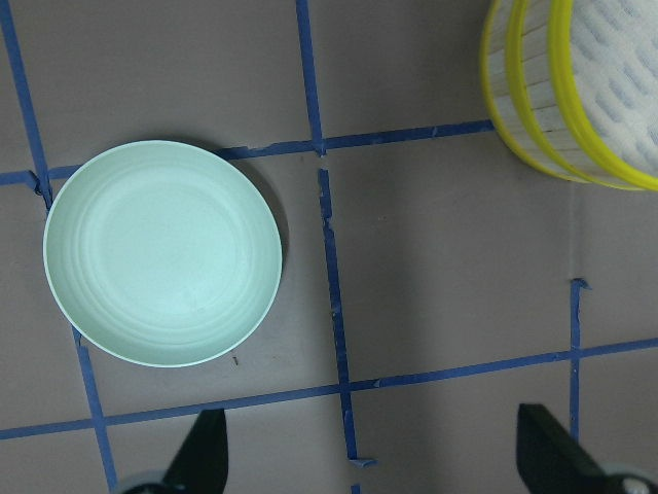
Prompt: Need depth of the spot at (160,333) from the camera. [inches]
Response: 17.6 inches.

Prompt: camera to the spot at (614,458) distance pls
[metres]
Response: 0.532 metres.

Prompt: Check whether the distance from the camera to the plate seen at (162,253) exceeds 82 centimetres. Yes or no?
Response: No.

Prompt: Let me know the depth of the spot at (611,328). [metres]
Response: 0.497 metres.

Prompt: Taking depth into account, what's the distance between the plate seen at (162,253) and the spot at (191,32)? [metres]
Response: 0.195 metres.

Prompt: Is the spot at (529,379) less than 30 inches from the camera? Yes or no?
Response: Yes.

